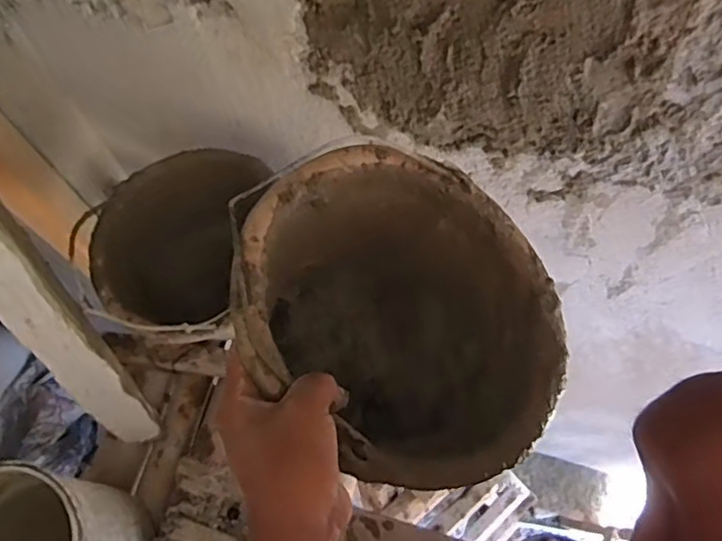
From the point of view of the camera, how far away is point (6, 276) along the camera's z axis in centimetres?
60.9

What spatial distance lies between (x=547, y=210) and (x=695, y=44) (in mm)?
311

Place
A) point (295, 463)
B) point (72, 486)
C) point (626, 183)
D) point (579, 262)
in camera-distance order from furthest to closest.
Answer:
point (579, 262) → point (626, 183) → point (72, 486) → point (295, 463)

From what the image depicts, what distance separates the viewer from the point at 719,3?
52.8 centimetres

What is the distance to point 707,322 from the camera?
1012mm

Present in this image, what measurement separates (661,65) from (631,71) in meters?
0.03

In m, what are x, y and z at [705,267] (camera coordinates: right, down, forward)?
(0.479, -0.003, 0.850)

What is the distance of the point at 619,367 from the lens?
1.33 meters

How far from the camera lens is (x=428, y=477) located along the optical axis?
40.0 cm

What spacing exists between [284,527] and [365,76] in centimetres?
54.4

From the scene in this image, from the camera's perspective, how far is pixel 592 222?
2.778ft

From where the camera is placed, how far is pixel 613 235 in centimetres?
86.2

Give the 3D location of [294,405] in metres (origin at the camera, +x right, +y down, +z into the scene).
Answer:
(-0.036, 0.074, 0.343)

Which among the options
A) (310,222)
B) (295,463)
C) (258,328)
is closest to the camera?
(295,463)

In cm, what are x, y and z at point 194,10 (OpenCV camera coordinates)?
(-17.8, -27.9, 71.6)

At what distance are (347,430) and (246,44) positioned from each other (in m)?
0.52

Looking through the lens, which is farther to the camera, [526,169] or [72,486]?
[526,169]

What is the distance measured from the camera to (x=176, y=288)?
87.2 cm

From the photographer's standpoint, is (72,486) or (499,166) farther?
(499,166)

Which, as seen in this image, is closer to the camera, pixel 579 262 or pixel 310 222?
pixel 310 222

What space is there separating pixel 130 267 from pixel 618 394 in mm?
1116

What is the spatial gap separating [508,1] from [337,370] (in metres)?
0.36

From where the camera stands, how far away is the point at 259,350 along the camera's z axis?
38.3 centimetres
